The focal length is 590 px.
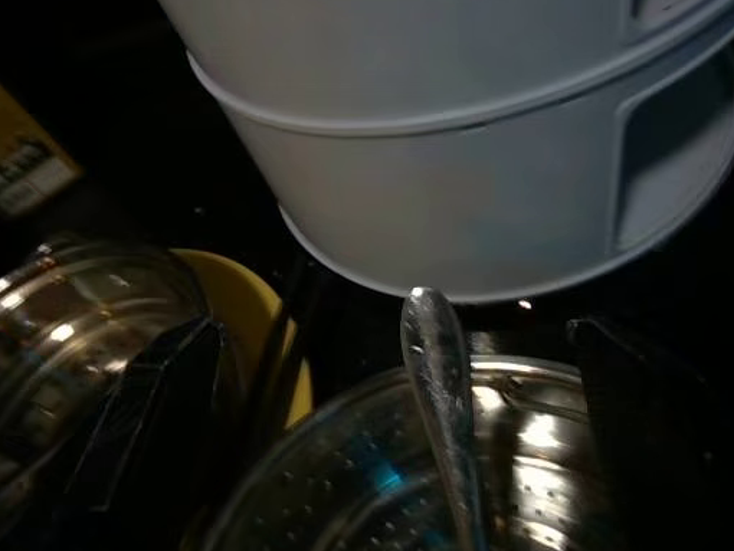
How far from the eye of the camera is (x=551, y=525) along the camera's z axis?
0.645 ft

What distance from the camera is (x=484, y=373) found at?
0.214 metres

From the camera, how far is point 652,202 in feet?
0.756

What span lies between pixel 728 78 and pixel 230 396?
258mm

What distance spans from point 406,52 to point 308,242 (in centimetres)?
14.7

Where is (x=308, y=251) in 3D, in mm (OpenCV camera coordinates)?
(-30, -13, 300)

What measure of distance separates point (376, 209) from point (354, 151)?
28 millimetres

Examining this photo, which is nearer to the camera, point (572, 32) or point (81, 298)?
point (572, 32)

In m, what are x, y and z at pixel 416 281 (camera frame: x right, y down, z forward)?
(0.020, 0.002, 0.235)

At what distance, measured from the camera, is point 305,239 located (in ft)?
0.941

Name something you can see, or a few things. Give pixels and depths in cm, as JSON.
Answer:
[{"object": "spoon", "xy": [445, 420], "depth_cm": 14.7}]

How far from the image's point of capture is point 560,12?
14.1 centimetres

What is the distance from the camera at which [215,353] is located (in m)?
0.099

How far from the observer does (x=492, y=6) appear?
0.139 metres

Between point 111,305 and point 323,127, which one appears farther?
point 111,305

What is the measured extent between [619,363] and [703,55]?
4.51 inches

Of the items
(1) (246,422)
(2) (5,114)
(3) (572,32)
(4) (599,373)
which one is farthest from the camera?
(2) (5,114)

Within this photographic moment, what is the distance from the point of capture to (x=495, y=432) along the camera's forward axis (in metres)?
0.214
